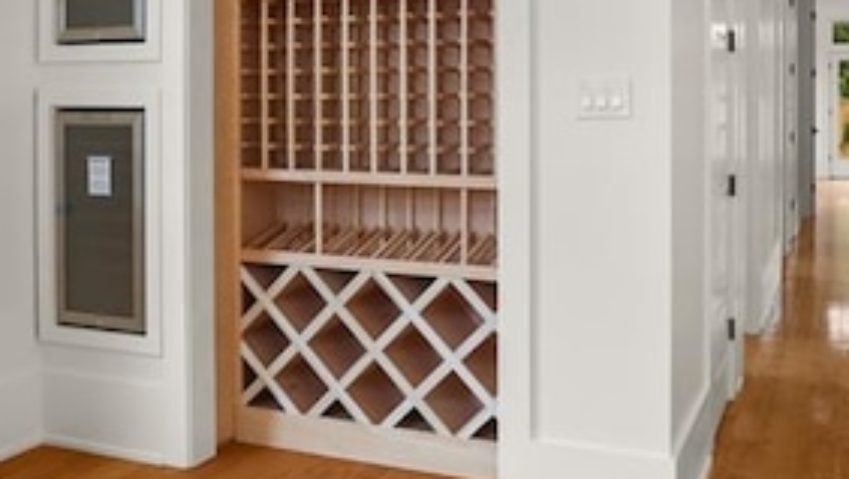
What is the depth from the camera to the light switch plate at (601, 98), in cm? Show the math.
Edges: (576, 98), (634, 98)
Real size parallel to the image plane ≈ 15.7 cm
Apparent size = 634 - 576 = 58 px
Focal length ≈ 960 px
Distance = focal length · real size / apparent size = 960 · 15.7 / 58 = 259.9 cm
